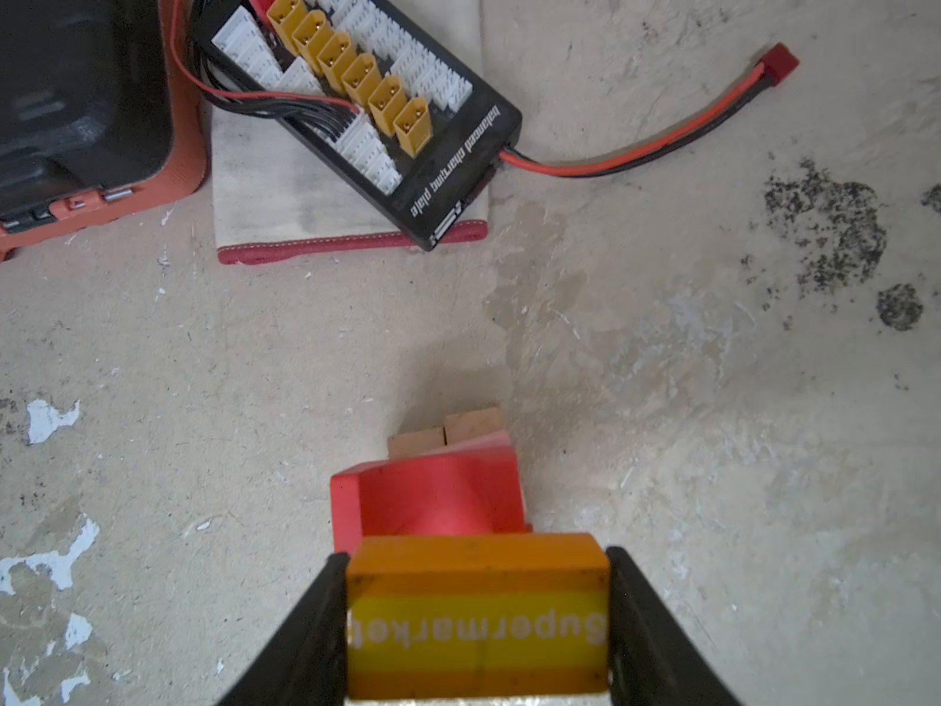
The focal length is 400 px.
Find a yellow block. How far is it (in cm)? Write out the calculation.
Location: (476, 616)
Endpoints: (348, 619), (608, 613)
Apparent size = √((608 − 348)² + (619 − 613)²) = 260 px
Physical size ≈ 5.1 cm
Depth = focal length × physical size ÷ apparent size = 400 × 5.1 ÷ 260 = 7.8 cm
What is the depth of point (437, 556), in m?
0.085
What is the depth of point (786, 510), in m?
0.167
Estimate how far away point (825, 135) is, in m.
0.180
